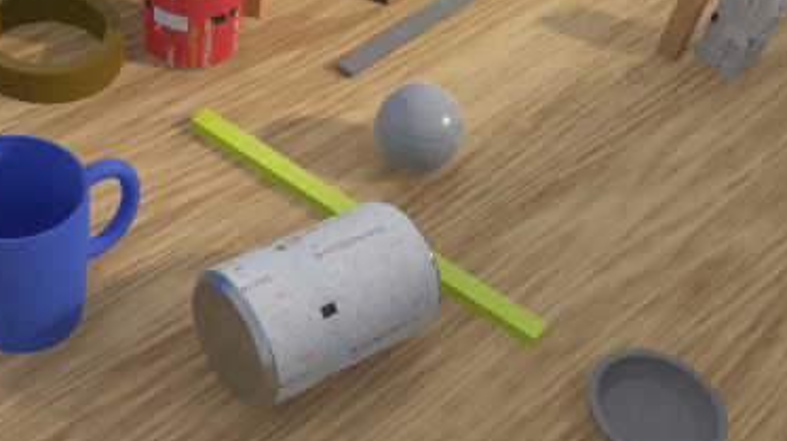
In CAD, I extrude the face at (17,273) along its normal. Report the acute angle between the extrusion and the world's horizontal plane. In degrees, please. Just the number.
2
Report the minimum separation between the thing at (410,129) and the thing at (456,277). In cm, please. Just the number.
3.8
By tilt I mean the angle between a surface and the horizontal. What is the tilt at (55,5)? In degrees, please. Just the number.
89
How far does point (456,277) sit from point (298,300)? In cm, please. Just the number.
14.1
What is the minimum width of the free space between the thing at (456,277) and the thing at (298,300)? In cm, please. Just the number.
2.6
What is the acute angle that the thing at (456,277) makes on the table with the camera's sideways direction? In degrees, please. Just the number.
35
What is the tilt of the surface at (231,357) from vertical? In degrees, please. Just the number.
0
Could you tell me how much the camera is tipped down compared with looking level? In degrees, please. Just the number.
44
